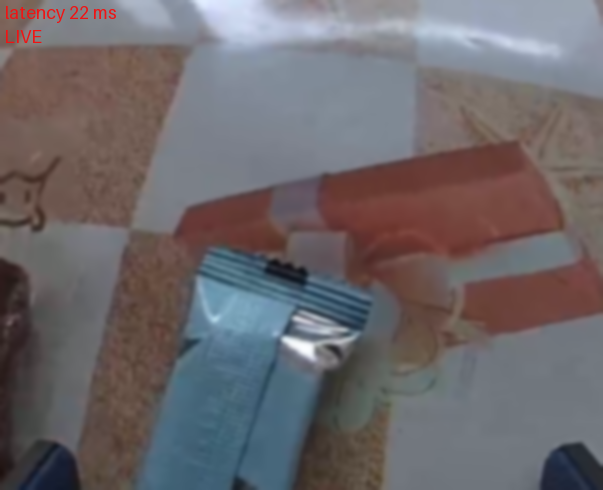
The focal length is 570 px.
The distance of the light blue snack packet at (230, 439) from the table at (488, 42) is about 14 cm.
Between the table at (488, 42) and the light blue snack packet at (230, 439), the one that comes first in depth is the light blue snack packet.
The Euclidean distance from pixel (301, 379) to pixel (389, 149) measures 7 cm.
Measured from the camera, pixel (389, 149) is 14 cm away.
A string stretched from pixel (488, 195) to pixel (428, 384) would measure 5 cm.
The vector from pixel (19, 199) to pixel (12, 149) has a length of 2 cm.
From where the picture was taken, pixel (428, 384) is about 12 cm away.
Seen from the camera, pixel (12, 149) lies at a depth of 15 cm.
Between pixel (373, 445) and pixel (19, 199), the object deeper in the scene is pixel (19, 199).
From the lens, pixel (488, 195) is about 14 cm away.
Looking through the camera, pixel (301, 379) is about 10 cm away.
